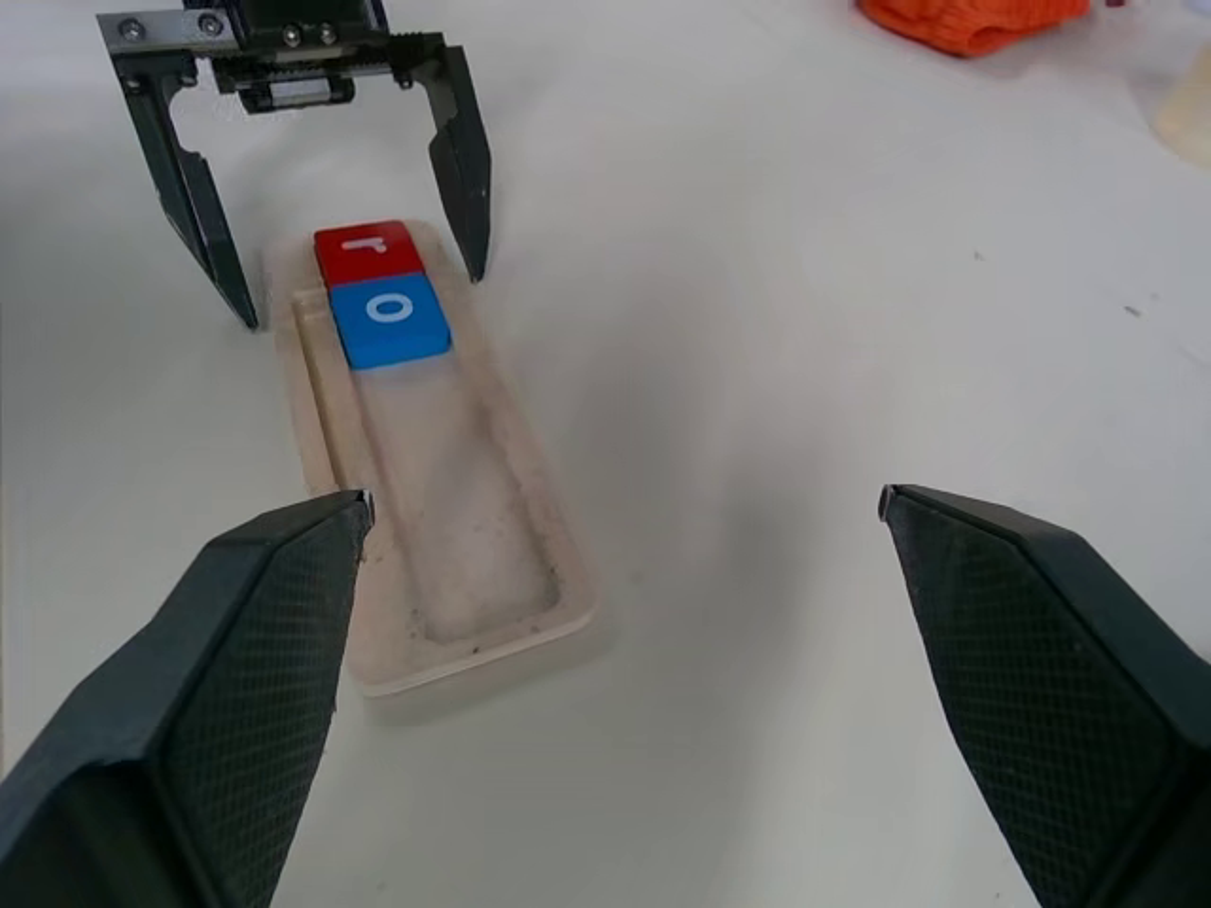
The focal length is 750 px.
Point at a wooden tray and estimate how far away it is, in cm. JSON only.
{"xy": [473, 577], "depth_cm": 19.8}
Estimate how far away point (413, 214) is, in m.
0.29
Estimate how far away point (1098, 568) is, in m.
0.07
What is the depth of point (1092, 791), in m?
0.06
